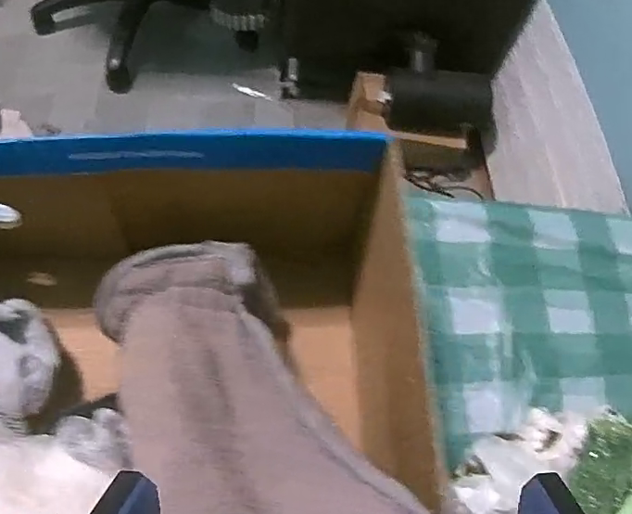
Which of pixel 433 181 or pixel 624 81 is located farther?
pixel 433 181

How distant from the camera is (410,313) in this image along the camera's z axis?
0.210 m

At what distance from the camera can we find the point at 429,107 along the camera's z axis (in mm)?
1105

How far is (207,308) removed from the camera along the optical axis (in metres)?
0.246

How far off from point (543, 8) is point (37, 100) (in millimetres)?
1104

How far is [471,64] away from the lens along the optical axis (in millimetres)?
1157

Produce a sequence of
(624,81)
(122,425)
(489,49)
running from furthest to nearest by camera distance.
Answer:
(489,49) → (624,81) → (122,425)

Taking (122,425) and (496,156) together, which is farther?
(496,156)

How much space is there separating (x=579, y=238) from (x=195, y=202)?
0.837 feet

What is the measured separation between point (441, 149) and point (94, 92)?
0.788 metres

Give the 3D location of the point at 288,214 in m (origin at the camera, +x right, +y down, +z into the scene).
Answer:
(-0.014, -0.021, 0.286)

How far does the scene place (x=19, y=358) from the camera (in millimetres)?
242

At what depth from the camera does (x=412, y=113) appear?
3.661 ft

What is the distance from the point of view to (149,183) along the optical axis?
253 mm

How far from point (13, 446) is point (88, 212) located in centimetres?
12.8

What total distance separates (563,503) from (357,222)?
21.5 cm

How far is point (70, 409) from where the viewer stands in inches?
10.55

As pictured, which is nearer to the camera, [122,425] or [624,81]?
[122,425]

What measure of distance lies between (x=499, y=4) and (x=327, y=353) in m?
0.946

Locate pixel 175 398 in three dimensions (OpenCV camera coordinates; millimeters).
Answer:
(-51, 50, 196)

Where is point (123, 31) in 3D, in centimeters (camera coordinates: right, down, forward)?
(-43.6, -52.4, 118.3)

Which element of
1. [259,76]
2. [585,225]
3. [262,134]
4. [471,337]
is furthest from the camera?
[259,76]

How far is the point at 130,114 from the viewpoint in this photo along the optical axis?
1.202 m
